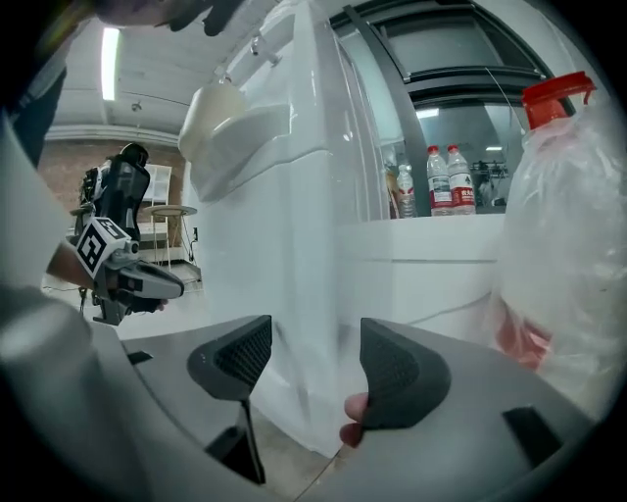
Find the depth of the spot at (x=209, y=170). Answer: 0.142 metres
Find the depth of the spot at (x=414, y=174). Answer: 0.459 metres
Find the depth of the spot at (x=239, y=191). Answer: 0.134 metres
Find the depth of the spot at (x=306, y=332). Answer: 0.092 metres
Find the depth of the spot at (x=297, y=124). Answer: 0.088 metres
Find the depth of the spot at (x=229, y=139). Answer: 0.108 metres
